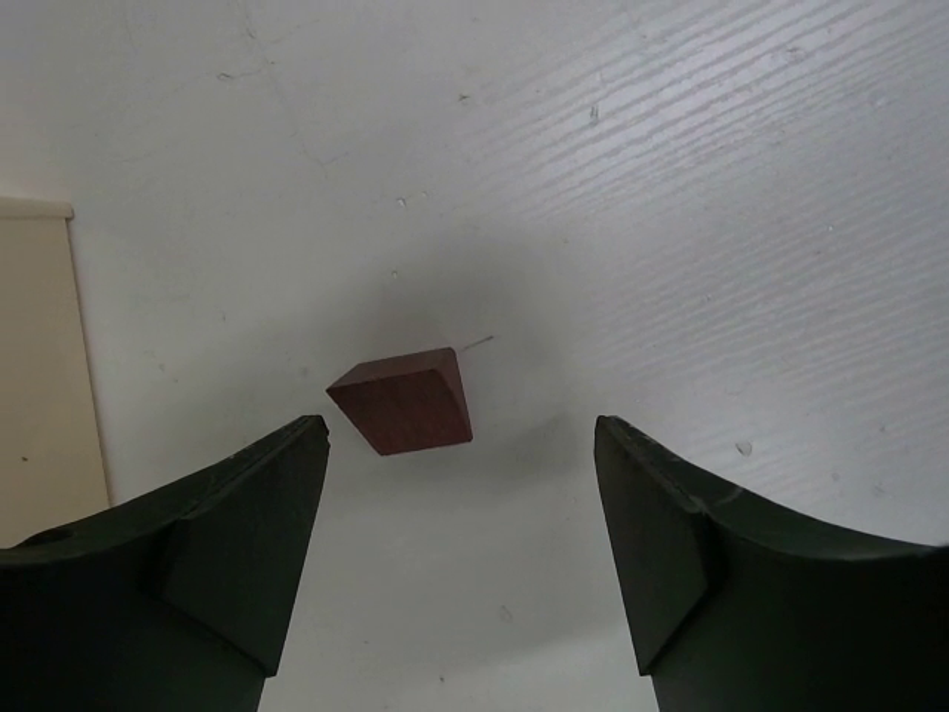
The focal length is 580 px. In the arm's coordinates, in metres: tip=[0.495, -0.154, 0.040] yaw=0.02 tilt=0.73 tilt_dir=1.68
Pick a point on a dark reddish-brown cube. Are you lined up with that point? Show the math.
Dark reddish-brown cube: at (402, 402)
Where the gripper would land if lowered vertically: (460, 417)
Gap right in the image ≈ -0.014 m
Gap up in the image ≈ 0.006 m
Image right, in the arm's axes = (cos(yaw), sin(yaw)) = (cos(0.02), sin(0.02)) = (1.000, 0.020)
Image up, in the arm's axes = (-sin(yaw), cos(yaw)) = (-0.020, 1.000)
Move = gap right * image right + gap up * image up = -0.014 * (1.000, 0.020) + 0.006 * (-0.020, 1.000) = (-0.014, 0.006) m
Goal = tip + move = (0.495, -0.154) + (-0.014, 0.006) = (0.481, -0.148) m
Distance to move = sqrt((-0.014)^2 + 0.006^2) = 0.015 m
Lined up (within 0.02 m)? 0.015 < 0.02, so yes
